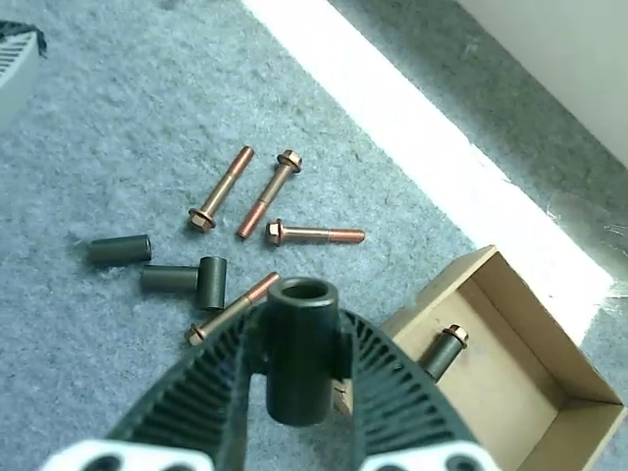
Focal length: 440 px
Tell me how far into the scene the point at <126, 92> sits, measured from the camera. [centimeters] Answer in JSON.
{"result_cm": 32.6}
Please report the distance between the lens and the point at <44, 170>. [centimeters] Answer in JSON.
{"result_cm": 29.8}
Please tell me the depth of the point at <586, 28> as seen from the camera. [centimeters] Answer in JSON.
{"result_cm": 37.9}
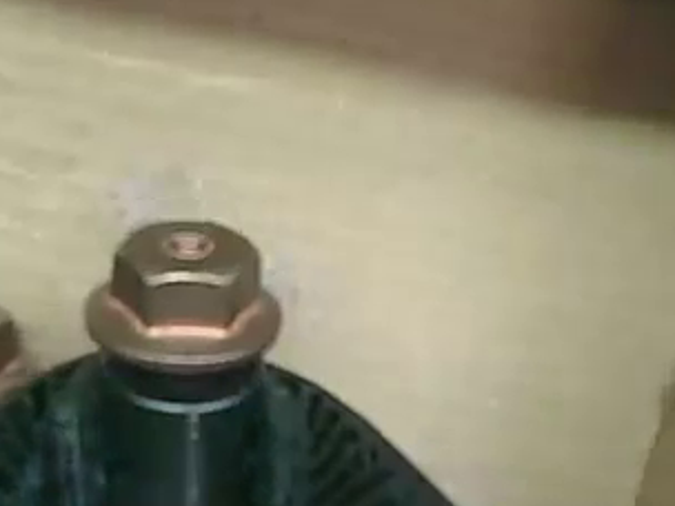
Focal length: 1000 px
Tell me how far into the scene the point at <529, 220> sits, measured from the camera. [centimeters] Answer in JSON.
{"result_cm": 13.5}
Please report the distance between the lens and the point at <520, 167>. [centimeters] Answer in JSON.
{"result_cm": 13.3}
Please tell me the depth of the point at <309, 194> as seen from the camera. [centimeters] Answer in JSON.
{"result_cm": 12.9}
